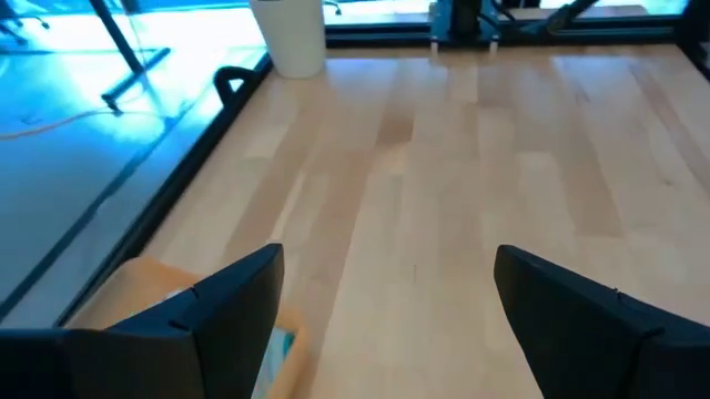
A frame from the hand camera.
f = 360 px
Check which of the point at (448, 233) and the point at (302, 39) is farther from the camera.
point at (302, 39)
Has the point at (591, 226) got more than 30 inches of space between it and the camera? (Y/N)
N
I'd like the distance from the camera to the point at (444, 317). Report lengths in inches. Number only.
12.6
